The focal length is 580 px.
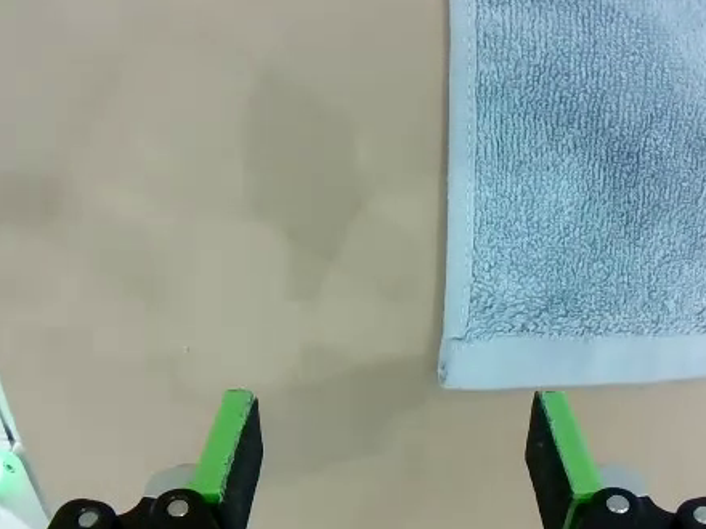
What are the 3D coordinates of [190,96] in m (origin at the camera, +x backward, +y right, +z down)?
(-0.157, -0.047, -0.048)

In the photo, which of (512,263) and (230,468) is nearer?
(230,468)

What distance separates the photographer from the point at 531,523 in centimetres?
20.9

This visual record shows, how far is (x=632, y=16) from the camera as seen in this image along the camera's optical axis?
144 mm

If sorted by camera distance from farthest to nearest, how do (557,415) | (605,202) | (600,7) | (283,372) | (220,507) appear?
(283,372) > (605,202) > (600,7) > (557,415) > (220,507)

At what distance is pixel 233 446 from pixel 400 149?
0.302 feet

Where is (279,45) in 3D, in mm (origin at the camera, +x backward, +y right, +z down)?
(-152, -20, -60)

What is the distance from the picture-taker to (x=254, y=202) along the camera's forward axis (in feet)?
0.549

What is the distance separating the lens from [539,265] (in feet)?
0.561

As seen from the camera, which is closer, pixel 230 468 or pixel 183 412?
pixel 230 468

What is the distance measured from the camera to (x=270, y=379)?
187 millimetres

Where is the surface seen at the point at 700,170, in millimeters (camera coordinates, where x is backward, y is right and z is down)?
(-159, 109, -30)

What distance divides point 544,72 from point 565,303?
0.236ft

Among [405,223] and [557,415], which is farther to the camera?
[405,223]

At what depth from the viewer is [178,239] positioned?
0.564 ft

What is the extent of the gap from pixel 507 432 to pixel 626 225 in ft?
0.268

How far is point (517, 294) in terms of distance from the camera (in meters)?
0.174

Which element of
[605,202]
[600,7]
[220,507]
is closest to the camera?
[220,507]

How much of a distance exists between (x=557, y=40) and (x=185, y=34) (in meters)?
0.105

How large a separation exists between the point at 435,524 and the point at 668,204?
0.476 ft

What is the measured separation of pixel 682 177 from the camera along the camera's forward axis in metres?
0.160

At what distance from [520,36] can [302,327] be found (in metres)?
0.109

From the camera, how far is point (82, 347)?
186mm
